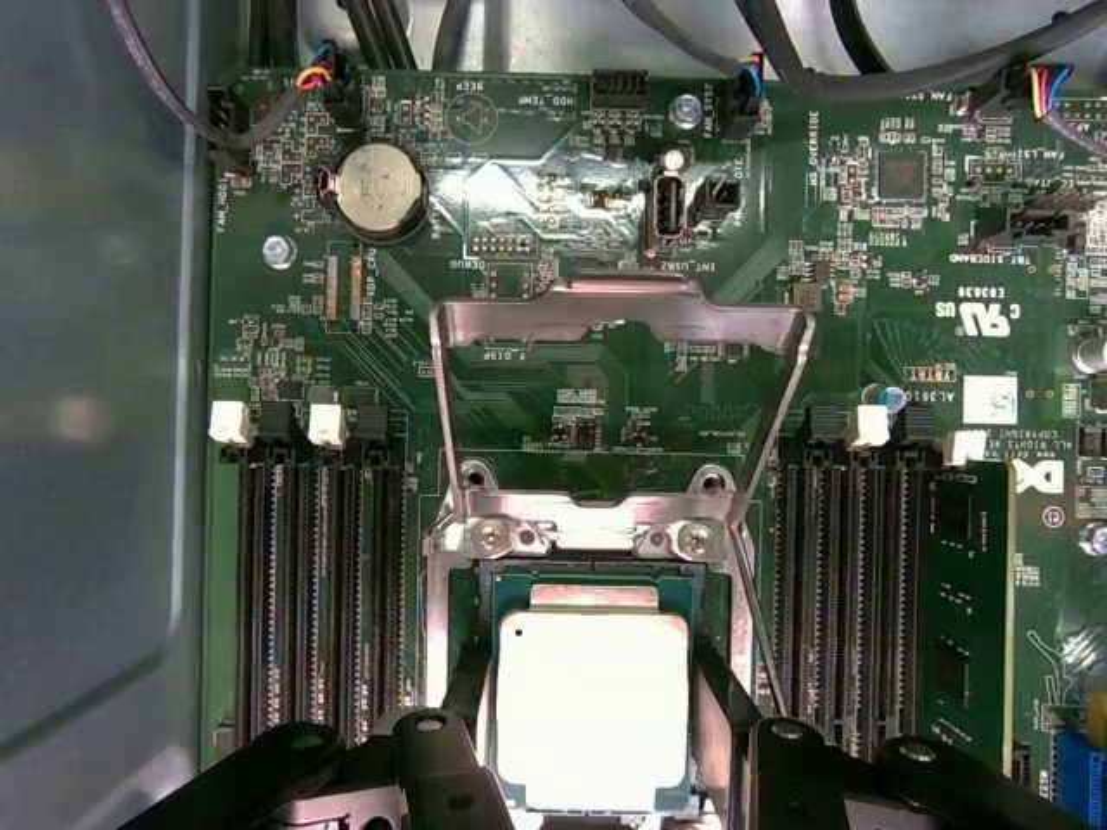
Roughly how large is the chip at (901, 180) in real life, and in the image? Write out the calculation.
Real span ≈ 1.2 cm
Endpoints: (901, 151), (901, 199)
Span in the image = 199 - 151 = 48 px
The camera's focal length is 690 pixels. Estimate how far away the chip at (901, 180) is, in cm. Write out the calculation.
Distance from the camera = focal length · real span / span in the image = 690 · 1.2 / 48 = 17.2 cm
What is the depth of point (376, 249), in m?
0.160
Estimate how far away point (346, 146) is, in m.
0.159
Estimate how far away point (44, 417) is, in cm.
11.0
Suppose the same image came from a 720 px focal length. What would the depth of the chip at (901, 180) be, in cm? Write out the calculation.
Distance from the camera = focal length · real span / span in the image = 720 · 1.2 / 48 = 18.0 cm
